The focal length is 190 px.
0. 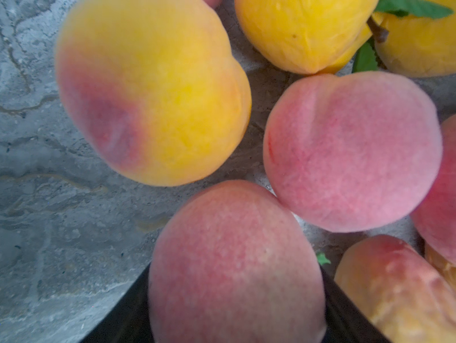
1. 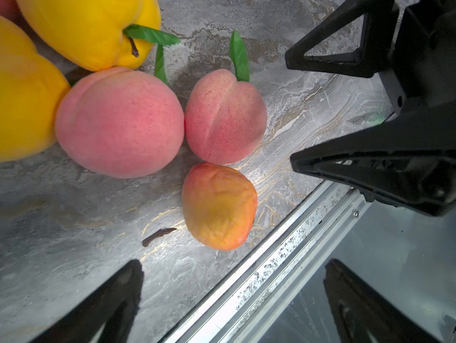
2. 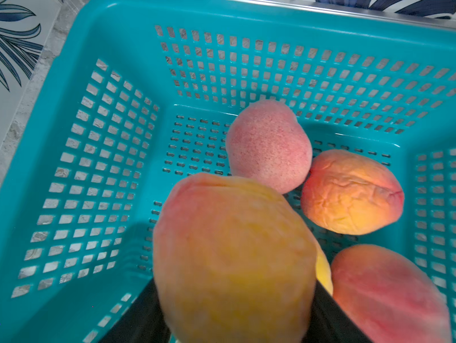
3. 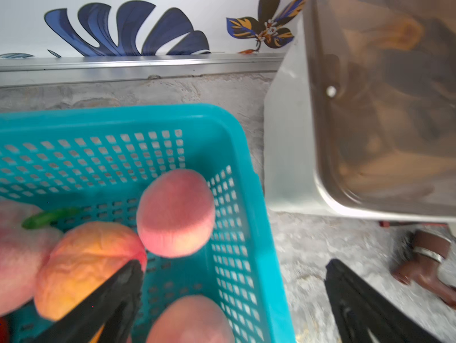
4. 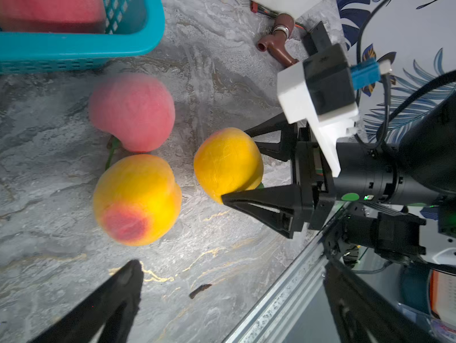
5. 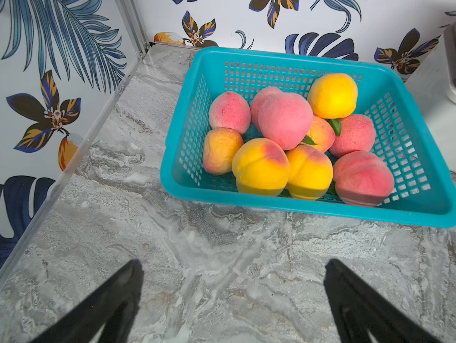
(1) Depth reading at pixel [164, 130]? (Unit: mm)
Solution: Approximately 384 mm.
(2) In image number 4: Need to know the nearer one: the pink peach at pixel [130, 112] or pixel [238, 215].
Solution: Should be the pink peach at pixel [130, 112].
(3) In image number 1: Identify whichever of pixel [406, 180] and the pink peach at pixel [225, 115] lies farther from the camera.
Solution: It's the pink peach at pixel [225, 115].
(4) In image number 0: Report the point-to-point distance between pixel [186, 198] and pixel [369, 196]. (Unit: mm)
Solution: Estimated: 105 mm.
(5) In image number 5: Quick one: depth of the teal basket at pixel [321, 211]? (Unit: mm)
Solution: The depth is 209 mm.
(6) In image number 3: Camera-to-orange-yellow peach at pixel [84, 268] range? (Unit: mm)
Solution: Depth: 146 mm.
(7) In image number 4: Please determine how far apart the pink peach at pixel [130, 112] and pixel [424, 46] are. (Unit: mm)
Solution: Somewhere around 696 mm.
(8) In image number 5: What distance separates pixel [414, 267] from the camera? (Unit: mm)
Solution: I'd estimate 280 mm.
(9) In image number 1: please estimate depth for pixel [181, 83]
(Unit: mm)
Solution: I'd say 195 mm.
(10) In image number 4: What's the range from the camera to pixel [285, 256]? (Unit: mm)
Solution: That's 357 mm.
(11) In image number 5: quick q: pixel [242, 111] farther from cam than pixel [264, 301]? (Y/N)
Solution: Y.
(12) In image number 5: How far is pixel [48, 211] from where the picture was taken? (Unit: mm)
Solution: Roughly 319 mm.
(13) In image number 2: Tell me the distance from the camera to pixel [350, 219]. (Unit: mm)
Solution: I'd say 144 mm.
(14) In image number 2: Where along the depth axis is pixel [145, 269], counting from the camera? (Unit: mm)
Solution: The depth is 212 mm.
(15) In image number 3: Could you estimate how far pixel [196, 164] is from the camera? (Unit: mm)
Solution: It's about 210 mm away.
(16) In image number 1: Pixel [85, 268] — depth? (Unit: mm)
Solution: About 176 mm from the camera.
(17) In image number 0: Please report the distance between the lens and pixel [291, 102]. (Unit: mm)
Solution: Somewhere near 82 mm.
